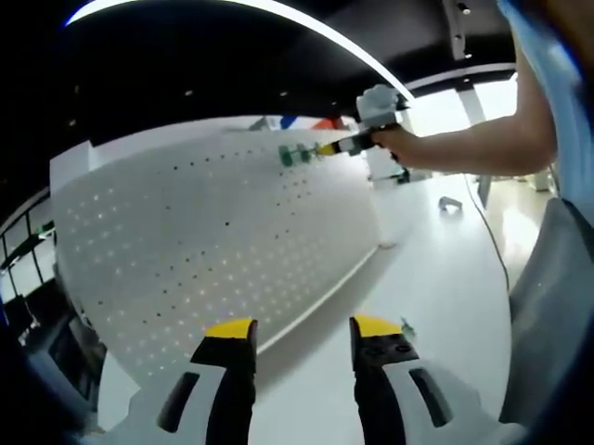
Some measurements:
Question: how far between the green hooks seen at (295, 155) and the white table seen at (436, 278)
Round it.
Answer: 39 cm

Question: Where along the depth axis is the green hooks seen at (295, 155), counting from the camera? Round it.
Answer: 38 cm

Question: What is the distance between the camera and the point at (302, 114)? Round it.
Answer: 371 cm

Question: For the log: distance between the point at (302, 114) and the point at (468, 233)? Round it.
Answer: 410 cm

